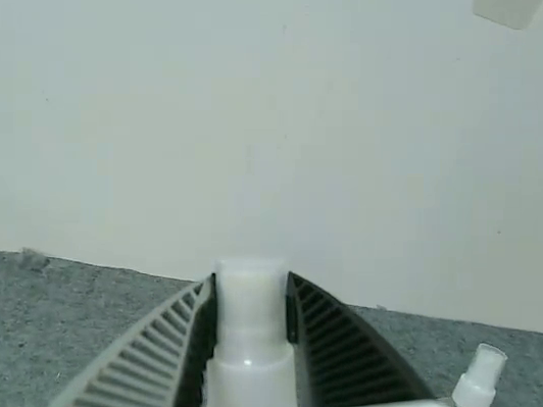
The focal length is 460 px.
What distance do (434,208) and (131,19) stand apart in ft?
1.17

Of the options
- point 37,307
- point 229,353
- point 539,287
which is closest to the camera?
point 229,353

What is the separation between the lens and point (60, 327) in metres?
0.39

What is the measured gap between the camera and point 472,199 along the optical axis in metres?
0.50

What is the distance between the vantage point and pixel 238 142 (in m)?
0.46

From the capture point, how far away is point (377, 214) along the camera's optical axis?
0.50 m

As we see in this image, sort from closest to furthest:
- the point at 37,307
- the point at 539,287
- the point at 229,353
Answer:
the point at 229,353, the point at 37,307, the point at 539,287

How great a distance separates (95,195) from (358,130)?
10.91 inches

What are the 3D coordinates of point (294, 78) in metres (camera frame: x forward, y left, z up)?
(0.446, -0.022, 0.121)

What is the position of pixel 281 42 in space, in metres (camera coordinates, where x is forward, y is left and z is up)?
(0.437, -0.009, 0.151)

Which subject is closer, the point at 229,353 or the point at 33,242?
the point at 229,353

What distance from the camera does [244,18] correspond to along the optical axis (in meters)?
0.43

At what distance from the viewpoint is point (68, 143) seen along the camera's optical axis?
465mm

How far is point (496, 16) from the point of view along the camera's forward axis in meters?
0.44

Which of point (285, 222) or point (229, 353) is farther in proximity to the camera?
point (285, 222)

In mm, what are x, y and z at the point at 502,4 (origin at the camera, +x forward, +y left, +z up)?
(436, -217, 187)

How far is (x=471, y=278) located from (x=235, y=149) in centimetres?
31.8

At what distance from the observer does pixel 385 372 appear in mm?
88

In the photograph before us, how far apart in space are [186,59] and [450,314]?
16.50 inches

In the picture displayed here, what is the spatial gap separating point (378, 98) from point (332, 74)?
0.170 ft

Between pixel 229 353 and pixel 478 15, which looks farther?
pixel 478 15

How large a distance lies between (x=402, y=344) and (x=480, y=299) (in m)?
0.14

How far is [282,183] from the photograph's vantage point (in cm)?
47.7
